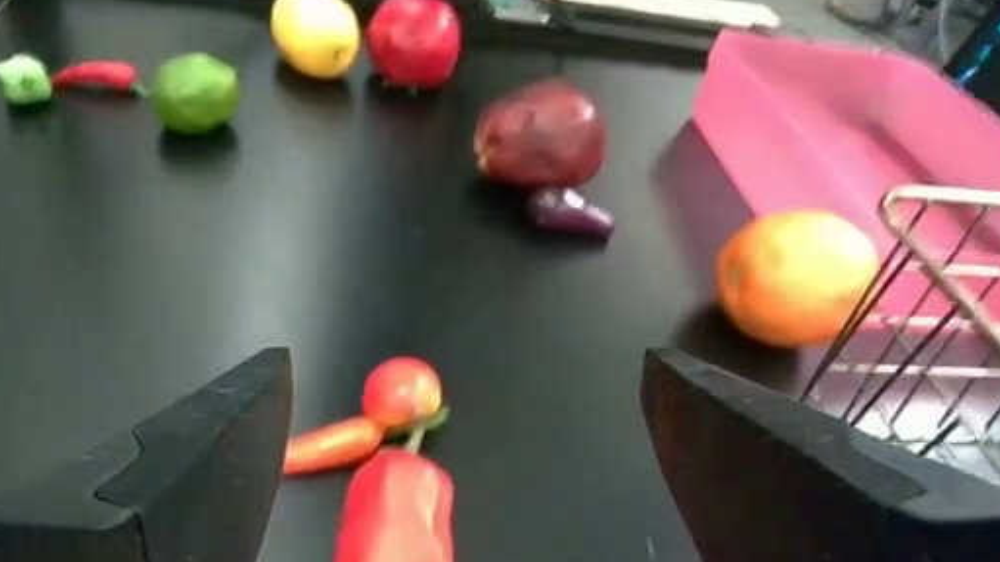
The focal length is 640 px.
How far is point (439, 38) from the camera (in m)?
0.453
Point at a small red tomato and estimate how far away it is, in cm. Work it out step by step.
Position in the image: (402, 396)
Edge pixels: (363, 405), (438, 376)
Size in the image = sqrt((438 - 363)^2 + (405 - 376)^2) = 80 px
Actual size: about 3.3 cm
Distance = focal length * actual size / size in the image = 640 * 3.3 / 80 = 26.4 cm
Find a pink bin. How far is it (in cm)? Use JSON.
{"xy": [832, 122], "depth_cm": 54.8}
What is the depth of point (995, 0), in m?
2.643
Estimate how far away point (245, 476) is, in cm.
8.4
